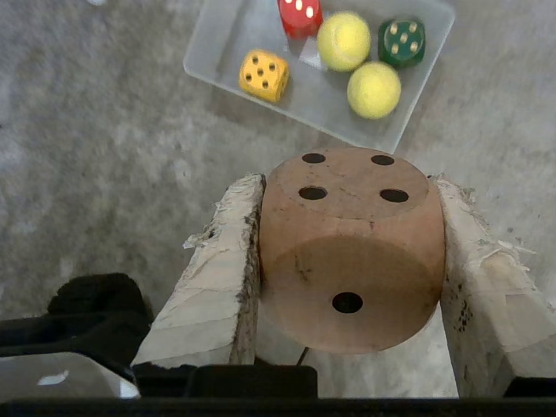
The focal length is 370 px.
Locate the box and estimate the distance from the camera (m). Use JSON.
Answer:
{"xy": [219, 51], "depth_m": 0.500}

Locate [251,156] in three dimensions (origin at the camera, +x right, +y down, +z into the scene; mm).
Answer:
(-35, -70, 515)

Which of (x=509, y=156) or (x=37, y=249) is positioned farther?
(x=37, y=249)

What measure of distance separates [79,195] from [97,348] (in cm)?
30.8

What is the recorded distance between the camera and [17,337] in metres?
0.353

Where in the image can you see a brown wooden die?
[350, 248]

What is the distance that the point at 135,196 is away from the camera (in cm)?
54.9

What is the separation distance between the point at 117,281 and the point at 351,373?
1.156 feet

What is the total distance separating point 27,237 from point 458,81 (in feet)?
2.119

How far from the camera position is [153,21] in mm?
507

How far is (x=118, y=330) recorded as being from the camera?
35.2 cm

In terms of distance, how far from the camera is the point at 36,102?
0.550 metres

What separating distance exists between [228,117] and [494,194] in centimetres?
37.1

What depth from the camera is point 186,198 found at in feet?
1.765

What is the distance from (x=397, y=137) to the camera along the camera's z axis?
18.05 inches

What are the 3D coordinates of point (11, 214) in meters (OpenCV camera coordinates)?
(-0.388, 0.008, 0.583)

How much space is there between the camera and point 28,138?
22.06 inches

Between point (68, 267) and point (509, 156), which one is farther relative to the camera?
point (68, 267)
